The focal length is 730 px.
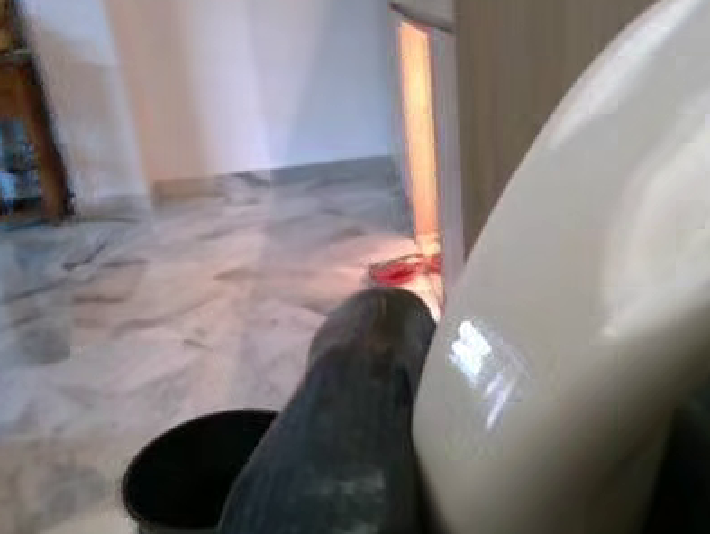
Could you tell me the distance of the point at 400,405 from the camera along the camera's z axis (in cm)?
6.5

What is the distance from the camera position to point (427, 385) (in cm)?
6.3

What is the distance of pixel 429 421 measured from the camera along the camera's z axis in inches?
2.43

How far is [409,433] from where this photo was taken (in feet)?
0.207

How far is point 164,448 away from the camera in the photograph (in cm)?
107.1
